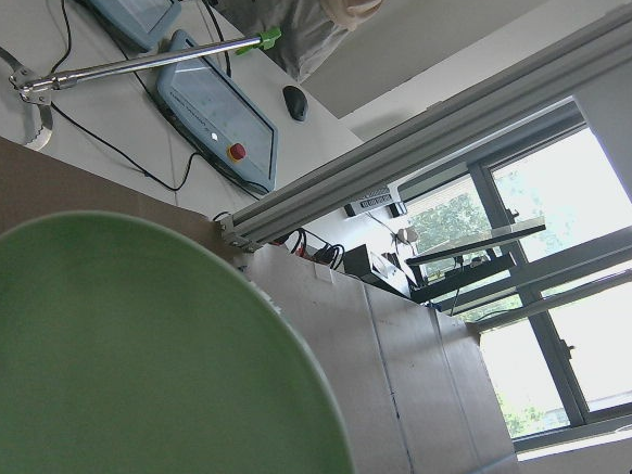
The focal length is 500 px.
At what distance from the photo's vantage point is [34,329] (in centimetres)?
20.4

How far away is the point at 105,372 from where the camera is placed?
0.201 meters

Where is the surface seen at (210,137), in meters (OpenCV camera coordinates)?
(-0.185, -0.175, 0.885)

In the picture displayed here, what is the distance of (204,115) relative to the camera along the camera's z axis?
0.899m

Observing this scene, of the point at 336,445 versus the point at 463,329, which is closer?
the point at 336,445

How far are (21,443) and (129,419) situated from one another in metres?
0.048

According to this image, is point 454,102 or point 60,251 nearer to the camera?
point 60,251

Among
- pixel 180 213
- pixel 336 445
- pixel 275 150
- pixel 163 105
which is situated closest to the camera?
pixel 336 445

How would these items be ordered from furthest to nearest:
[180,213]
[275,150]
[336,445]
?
1. [275,150]
2. [180,213]
3. [336,445]

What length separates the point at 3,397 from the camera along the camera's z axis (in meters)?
0.204

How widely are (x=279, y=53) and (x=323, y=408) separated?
1472mm

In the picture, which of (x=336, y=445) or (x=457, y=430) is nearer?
(x=336, y=445)

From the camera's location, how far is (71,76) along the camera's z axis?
648 millimetres

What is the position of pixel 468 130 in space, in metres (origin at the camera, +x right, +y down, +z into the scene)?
(0.164, -0.114, 0.541)

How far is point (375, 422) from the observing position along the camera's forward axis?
0.825 meters

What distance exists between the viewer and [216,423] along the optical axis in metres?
0.197

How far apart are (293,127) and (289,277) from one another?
0.602 meters

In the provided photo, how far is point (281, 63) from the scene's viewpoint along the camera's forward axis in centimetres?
154.4

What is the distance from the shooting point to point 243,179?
92.6 cm

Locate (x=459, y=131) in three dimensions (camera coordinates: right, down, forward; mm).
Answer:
(155, -114, 543)

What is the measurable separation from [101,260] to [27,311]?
3.7 centimetres

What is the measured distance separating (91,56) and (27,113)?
0.177 metres

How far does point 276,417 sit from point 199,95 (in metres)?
0.804
